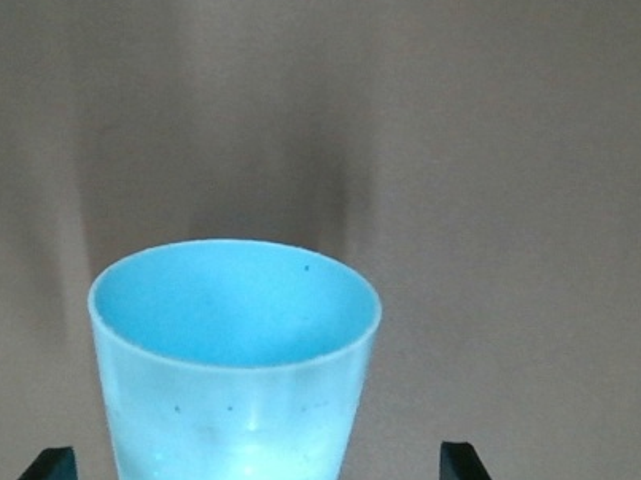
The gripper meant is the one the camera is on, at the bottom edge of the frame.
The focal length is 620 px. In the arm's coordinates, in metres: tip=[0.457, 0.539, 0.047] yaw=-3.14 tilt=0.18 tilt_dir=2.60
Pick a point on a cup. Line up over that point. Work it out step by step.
Cup: pixel (233, 390)
Going straight down, the gripper lands at: (259, 456)
Gap right in the picture: about -0.008 m
Gap up in the picture: about 0.033 m
Picture right, in the arm's axes = (cos(yaw), sin(yaw)) = (cos(-3.14), sin(-3.14)) = (-1.000, -0.002)
Picture up, in the arm's axes = (-sin(yaw), cos(yaw)) = (0.002, -1.000)
Move = gap right * picture right + gap up * picture up = -0.008 * (-1.000, -0.002) + 0.033 * (0.002, -1.000) = (0.008, -0.033) m
Goal = tip + move = (0.457, 0.539) + (0.008, -0.033) = (0.465, 0.506) m
Distance to move = sqrt(0.008^2 + (-0.033)^2) = 0.034 m
Lined up before moving (within 0.02 m)? 0.034 >= 0.02, so no
